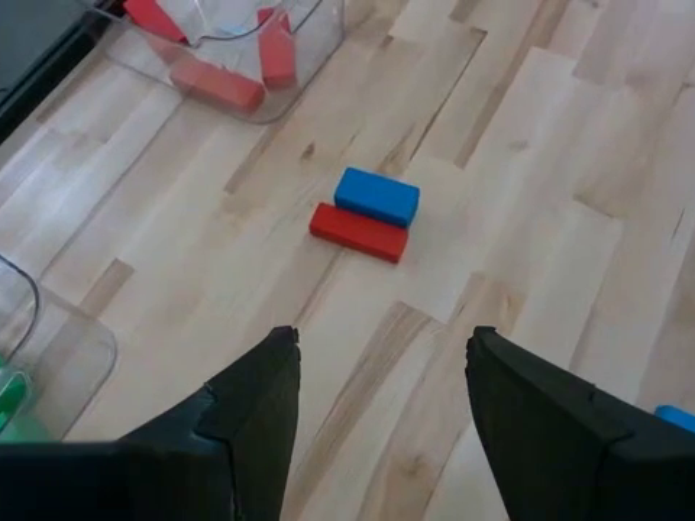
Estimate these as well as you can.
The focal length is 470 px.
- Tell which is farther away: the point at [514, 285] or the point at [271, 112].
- The point at [271, 112]
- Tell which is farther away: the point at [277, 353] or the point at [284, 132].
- The point at [284, 132]
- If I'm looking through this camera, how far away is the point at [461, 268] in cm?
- 36.1 centimetres
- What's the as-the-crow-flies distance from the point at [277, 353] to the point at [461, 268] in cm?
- 29.0 centimetres
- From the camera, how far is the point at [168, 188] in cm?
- 41.1 centimetres
